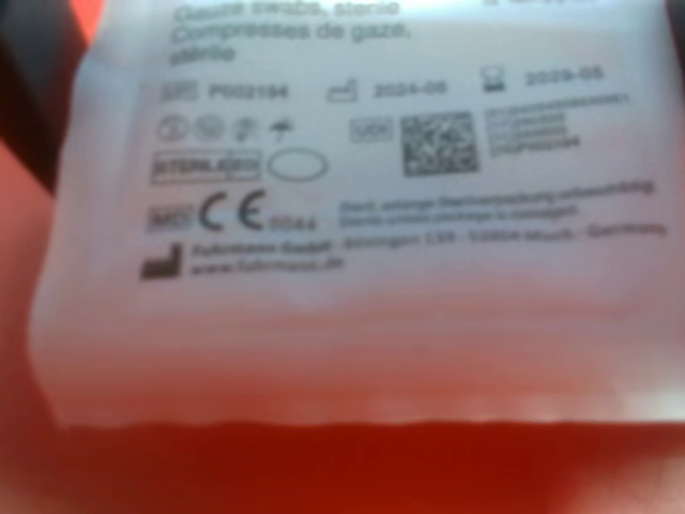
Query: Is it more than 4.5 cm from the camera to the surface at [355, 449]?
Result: yes
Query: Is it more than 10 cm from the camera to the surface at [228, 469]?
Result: no
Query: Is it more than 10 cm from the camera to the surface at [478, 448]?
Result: no
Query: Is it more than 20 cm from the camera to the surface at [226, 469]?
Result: no
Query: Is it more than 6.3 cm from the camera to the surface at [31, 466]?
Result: yes
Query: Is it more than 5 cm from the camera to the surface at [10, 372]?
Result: yes
